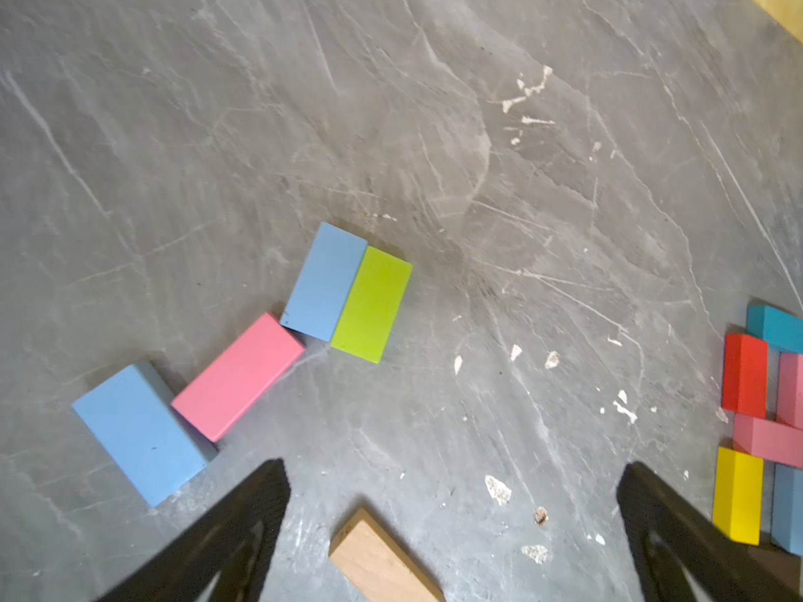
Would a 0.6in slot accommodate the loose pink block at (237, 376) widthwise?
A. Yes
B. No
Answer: B.
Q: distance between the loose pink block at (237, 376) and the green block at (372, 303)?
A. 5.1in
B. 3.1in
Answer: B.
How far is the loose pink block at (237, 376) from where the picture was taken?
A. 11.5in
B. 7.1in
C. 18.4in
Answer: B.
